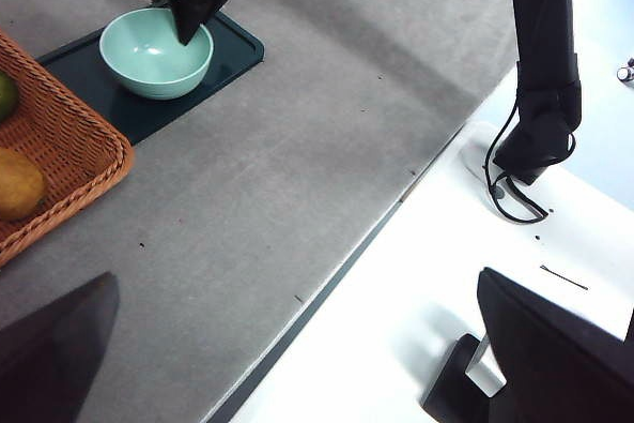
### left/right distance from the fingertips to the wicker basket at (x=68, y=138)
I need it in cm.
23.0 left

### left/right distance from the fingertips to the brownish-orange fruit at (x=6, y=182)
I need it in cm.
25.1 left

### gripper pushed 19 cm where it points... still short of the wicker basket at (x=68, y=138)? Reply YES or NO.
YES

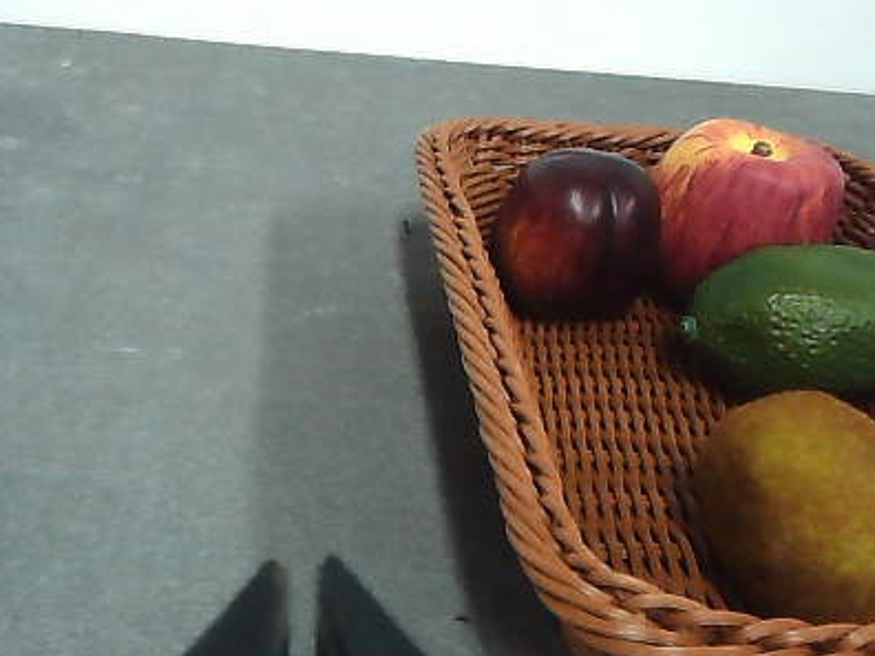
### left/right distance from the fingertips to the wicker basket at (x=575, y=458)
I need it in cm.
8.6 right

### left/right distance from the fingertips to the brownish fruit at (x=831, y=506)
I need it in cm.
12.9 right

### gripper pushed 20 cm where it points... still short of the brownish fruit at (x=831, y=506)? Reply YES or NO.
NO

